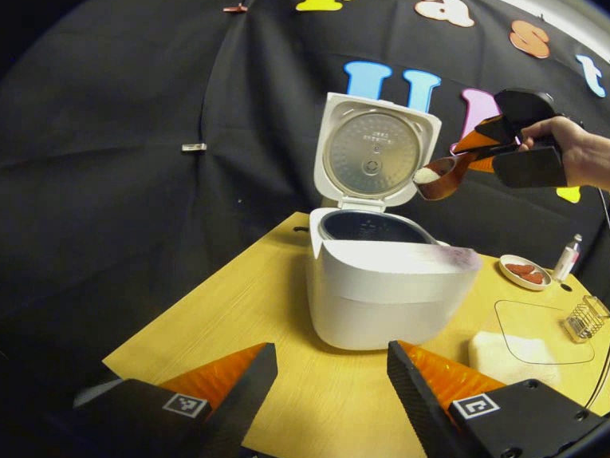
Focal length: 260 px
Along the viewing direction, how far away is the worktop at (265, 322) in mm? 401
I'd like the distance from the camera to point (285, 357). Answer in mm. 333
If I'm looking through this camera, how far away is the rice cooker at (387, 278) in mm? 272
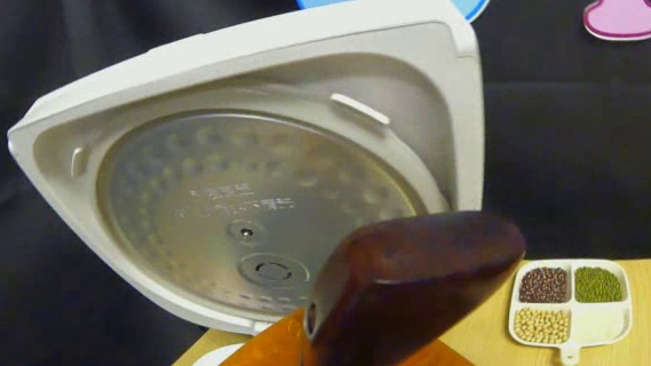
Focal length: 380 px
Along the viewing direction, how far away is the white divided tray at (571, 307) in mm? 349
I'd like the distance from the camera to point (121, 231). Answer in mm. 206
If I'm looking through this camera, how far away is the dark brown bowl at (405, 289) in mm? 58
